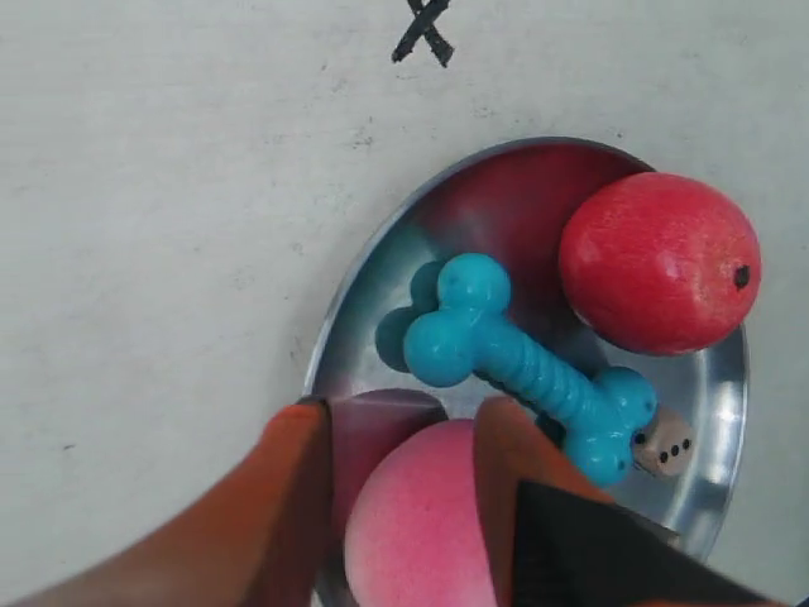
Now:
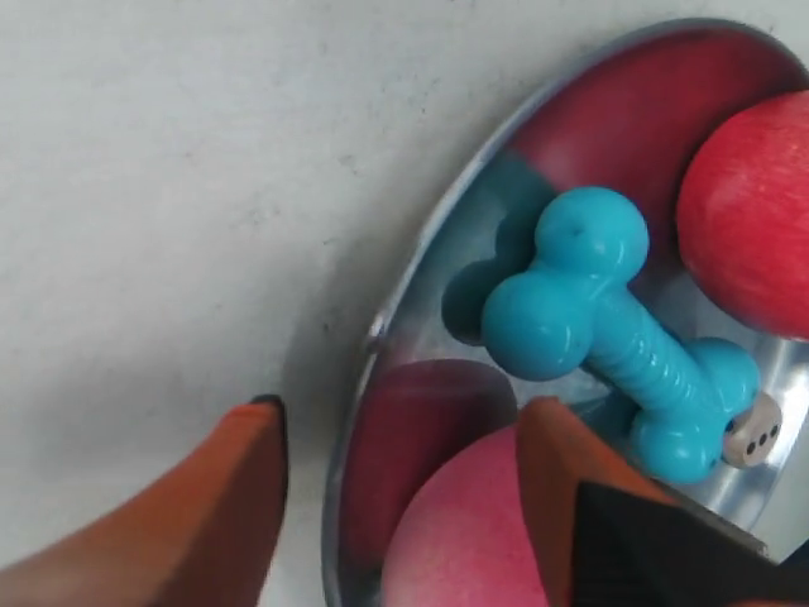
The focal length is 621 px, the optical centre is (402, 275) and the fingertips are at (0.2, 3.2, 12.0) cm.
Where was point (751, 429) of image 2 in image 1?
[659, 440]
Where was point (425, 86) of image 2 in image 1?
[343, 199]
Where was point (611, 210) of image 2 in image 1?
[478, 265]
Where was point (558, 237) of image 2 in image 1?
[443, 285]
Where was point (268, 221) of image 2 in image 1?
[248, 285]
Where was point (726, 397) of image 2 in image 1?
[624, 411]
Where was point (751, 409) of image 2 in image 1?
[654, 422]
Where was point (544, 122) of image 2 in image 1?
[429, 213]
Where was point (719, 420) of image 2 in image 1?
[621, 430]
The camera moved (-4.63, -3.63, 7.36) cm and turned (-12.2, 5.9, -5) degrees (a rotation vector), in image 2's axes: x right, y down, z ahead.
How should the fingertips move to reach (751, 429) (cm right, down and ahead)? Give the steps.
Match in image 1: (659, 440)
Lens distortion: small
Corrected for the turn = (659, 440) rotated by (12.2, -5.9, 5) degrees = (571, 318)
Disparity in x = 571 - 751 = -180 px
Pixels from centre = 571 - 402 = 169 px
Depth = (focal length * move right - pixels from centre * move ahead) / disparity = (621 * (-4.63) - 169 * 7.36) / (-180) = (-2875.23 - 1243.84) / (-180) = -4119.07 / (-180) = 22.9 cm
Right of the camera ≈ 12.7 cm
Down from the camera ≈ 5.6 cm
Offset = (right, down, depth) - fingertips = (12.7, 5.6, 22.9) - (0.2, 3.2, 12.0) = (12.5, 2.4, 10.9) cm
Would the fingertips close on that exact spot? no
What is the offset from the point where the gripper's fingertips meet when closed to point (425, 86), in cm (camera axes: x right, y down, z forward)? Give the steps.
Match in image 1: (343, 199)
Lens distortion: small
Corrected for the turn = (343, 199) rotated by (12.2, -5.9, 5) degrees = (286, 49)
Disparity in x = 286 - 425 = -139 px
Pixels from centre = 286 - 402 = -116 px
Depth = (focal length * move right - pixels from centre * move ahead) / disparity = (621 * (-4.63) - (-116) * 7.36) / (-139) = (-2875.23 - (-853.76)) / (-139) = -2021.47 / (-139) = 14.5 cm
Right of the camera = (x - centre x) * depth / focal length = (425 - 402) * 14.5 / 621 = 0.5 cm
Down from the camera = (y - centre y) * depth / focal length = (86 - 275) * 14.5 / 621 = -4.4 cm
Offset = (right, down, depth) - fingertips = (0.5, -4.4, 14.5) - (0.2, 3.2, 12.0) = (0.3, -7.6, 2.5) cm
Would the fingertips close on that exact spot? no
